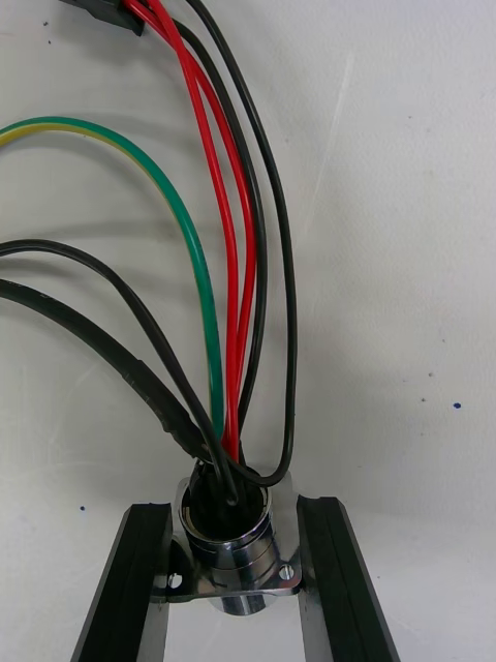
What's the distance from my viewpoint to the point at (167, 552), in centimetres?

About 9.5 cm from the camera.

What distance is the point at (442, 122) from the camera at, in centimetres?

I'd estimate 9.5 cm.

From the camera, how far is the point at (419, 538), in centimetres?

11.2 cm or so.

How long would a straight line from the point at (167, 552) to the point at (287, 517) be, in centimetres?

Just about 3.7 cm.

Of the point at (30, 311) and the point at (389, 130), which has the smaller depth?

Looks like the point at (389, 130).

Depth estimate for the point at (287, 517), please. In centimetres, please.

11.6 cm, roughly.

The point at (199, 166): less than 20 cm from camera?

Yes.

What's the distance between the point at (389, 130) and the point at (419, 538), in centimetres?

10.8 cm

